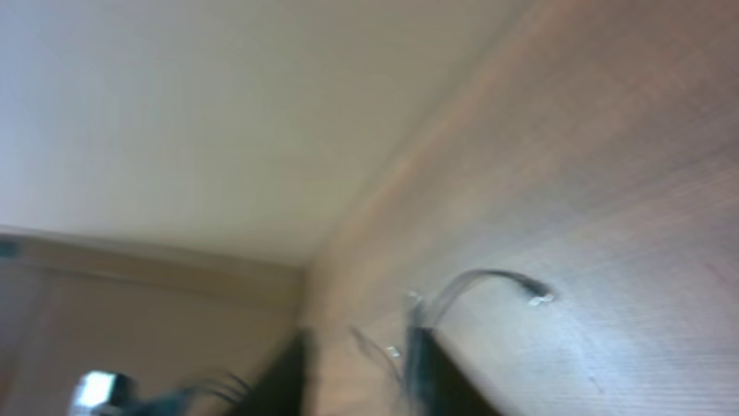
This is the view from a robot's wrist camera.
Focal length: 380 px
For this image, determine the depth of the spot at pixel (x=430, y=23). In metres, please.
The scene depth at the spot at pixel (x=430, y=23) is 0.412 m.
What's the camera's distance to the spot at pixel (x=383, y=353), in metres?
The scene depth at the spot at pixel (x=383, y=353) is 0.517 m.
Quick sanity check: the spot at pixel (x=609, y=66) more than 0.1 m out from the camera?
yes
how far away is the spot at pixel (x=208, y=61) from the camera in this shot
In metres, please.
From the viewpoint of this photo, the spot at pixel (x=208, y=61) is 0.465 m away.
Find the depth of the spot at pixel (x=587, y=168). In metres, please.
Seen from the camera, the spot at pixel (x=587, y=168) lies at a depth of 0.282 m.
Checking: how far is the spot at pixel (x=185, y=124) from my camera right now, in metres?
Judging by eye, the spot at pixel (x=185, y=124) is 0.570 m from the camera.
